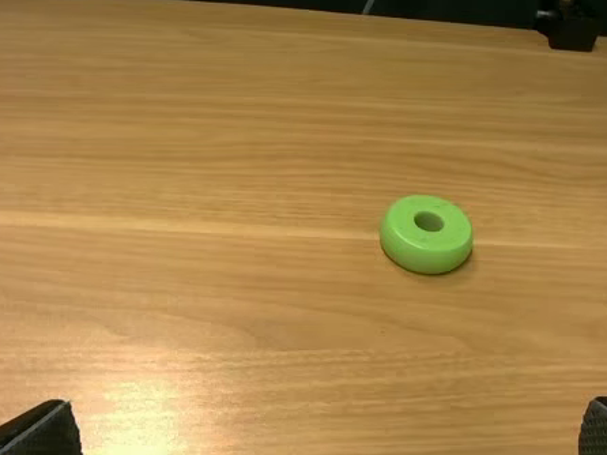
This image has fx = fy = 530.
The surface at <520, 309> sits 277 mm from the camera.
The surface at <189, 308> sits 265 mm from the camera.
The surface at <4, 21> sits 501 mm from the camera.
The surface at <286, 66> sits 473 mm from the camera.
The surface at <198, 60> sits 468 mm from the camera.
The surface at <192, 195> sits 331 mm from the camera.
